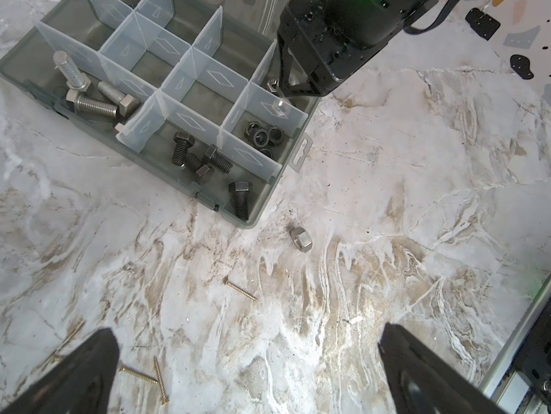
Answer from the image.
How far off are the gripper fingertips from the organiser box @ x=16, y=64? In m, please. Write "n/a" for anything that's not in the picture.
0.348
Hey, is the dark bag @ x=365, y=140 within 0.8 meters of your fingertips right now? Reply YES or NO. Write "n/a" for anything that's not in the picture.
n/a
